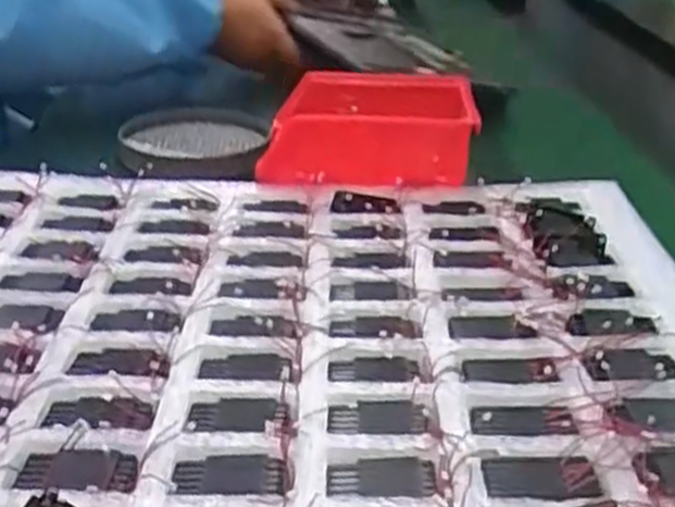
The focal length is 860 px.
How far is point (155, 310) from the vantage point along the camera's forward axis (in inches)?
16.02

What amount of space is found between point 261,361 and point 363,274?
0.320 feet

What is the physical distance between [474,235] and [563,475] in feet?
0.70

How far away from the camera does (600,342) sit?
1.257 feet

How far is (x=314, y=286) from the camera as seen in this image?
0.43 m

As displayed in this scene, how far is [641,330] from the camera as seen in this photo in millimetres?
390

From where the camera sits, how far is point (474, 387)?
353 millimetres

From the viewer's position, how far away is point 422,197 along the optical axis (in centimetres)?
55.2

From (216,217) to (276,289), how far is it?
10.7cm

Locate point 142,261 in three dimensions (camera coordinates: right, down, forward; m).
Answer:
(-0.101, 0.004, 0.452)

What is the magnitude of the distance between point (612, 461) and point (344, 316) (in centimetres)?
14.9

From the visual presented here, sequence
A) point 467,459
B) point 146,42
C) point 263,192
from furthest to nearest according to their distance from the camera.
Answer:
point 146,42 → point 263,192 → point 467,459

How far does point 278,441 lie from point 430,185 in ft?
0.94

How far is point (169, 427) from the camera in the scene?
31.6 cm

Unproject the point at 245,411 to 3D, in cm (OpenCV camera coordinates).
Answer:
(-3.6, 6.1, 33.5)

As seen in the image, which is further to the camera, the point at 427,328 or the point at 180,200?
the point at 180,200

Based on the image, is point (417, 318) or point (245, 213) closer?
point (417, 318)

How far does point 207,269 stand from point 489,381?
164 millimetres

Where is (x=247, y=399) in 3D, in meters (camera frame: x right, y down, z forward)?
(-0.036, 0.058, 0.343)

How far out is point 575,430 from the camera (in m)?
0.32

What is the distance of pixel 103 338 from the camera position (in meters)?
0.38

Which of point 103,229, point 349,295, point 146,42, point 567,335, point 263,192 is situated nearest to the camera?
point 567,335
